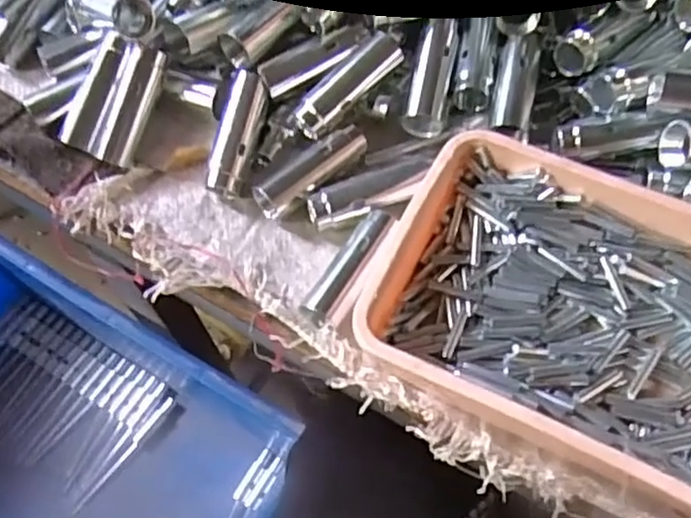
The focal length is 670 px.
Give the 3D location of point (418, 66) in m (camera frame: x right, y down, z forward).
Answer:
(0.043, -0.112, 0.387)

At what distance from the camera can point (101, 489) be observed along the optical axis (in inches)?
24.66

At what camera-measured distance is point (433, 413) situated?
12.62 inches

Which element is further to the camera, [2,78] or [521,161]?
[2,78]

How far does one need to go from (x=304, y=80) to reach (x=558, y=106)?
0.502ft

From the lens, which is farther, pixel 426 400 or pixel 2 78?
pixel 2 78

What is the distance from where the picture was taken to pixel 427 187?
1.095 ft

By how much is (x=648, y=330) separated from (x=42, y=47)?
0.394 metres

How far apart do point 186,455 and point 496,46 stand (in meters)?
0.471

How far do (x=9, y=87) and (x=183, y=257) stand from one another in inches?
7.38

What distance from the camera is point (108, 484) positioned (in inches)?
24.71

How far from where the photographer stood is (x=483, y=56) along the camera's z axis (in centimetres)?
38.8

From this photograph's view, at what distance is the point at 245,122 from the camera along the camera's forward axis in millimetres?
384

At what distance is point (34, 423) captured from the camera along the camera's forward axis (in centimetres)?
64.5

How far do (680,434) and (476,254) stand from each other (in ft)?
0.413

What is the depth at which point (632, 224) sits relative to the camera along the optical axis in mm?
341

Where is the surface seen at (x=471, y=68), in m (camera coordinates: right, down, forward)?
(0.073, -0.111, 0.385)

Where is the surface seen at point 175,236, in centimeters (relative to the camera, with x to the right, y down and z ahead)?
(-9.5, -1.3, 37.6)

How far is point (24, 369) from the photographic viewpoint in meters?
0.665

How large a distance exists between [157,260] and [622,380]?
243 mm

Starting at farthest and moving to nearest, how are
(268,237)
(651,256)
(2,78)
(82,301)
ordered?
(82,301)
(2,78)
(268,237)
(651,256)

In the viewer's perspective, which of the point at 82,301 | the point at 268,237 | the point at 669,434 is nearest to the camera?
the point at 669,434

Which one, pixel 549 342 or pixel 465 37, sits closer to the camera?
pixel 549 342
